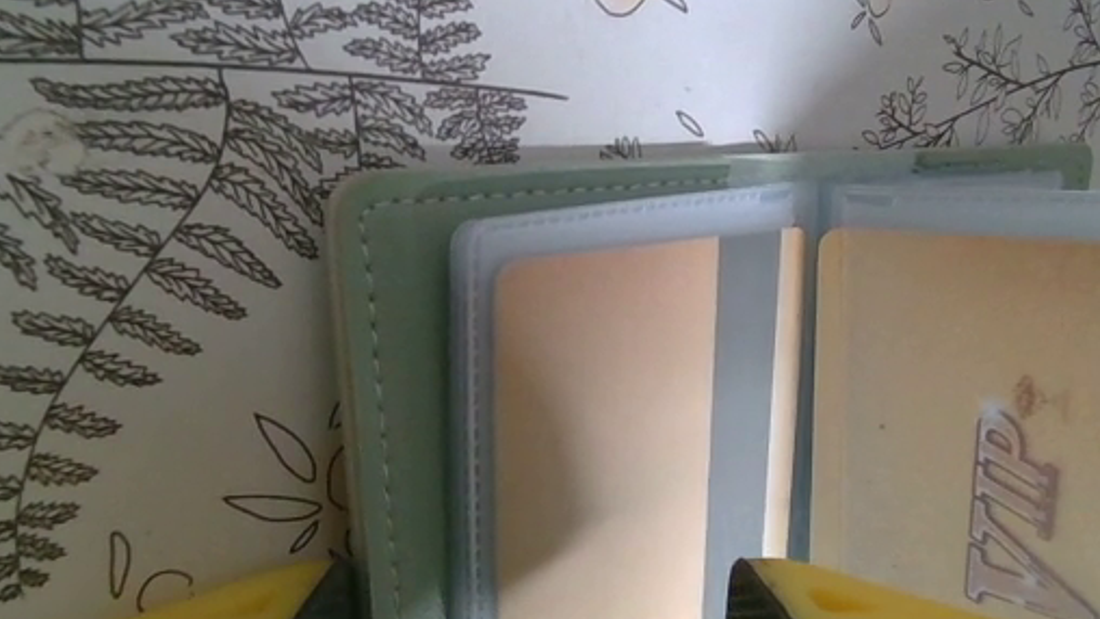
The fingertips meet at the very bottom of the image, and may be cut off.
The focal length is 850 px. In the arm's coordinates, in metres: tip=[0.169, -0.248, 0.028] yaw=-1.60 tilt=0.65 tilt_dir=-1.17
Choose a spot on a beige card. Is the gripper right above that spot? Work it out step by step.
Beige card: pixel (607, 462)
Spot straight below the gripper: (511, 573)
Gap right in the picture ~ 0.015 m
Gap up in the picture ~ 0.010 m
Picture right, in the arm's axes = (cos(yaw), sin(yaw)) = (cos(-1.60), sin(-1.60)) = (-0.029, -1.000)
Picture up, in the arm's axes = (-sin(yaw), cos(yaw)) = (1.000, -0.029)
Move = gap right * picture right + gap up * picture up = 0.015 * (-0.029, -1.000) + 0.010 * (1.000, -0.029) = (0.010, -0.015) m
New position = tip + move = (0.169, -0.248) + (0.010, -0.015) = (0.179, -0.263) m
Distance to move = sqrt(0.010**2 + (-0.015)**2) = 0.018 m
Lined up (within 0.02 m)? 0.018 < 0.02, so yes
